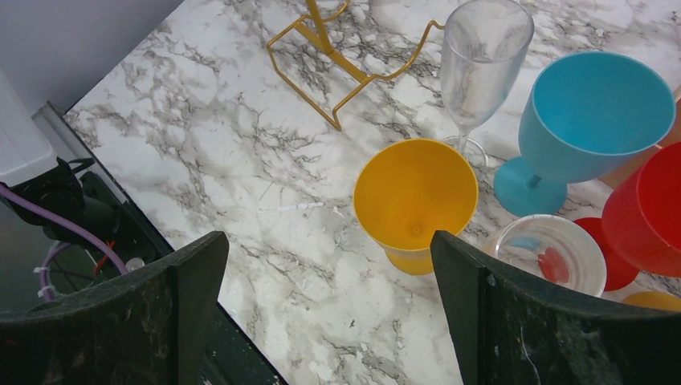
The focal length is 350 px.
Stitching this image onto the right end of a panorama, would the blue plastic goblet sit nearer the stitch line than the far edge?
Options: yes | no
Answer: no
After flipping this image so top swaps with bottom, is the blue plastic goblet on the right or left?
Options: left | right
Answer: right
